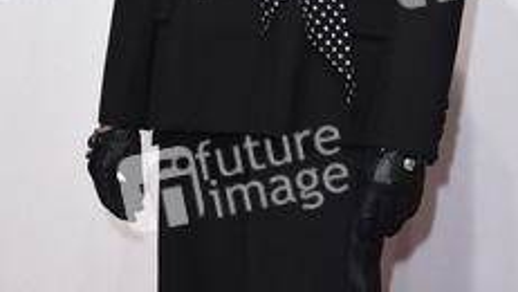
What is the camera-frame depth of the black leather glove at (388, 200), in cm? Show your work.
Opposite edges: (383, 150), (383, 239)
Physical size parallel to the image plane ≈ 10.4 cm
Size in pixels = 239 − 150 = 89 px
Focal length ≈ 3750 px
Depth = focal length × physical size ÷ size in pixels = 3750 × 10.4 ÷ 89 = 438.2 cm
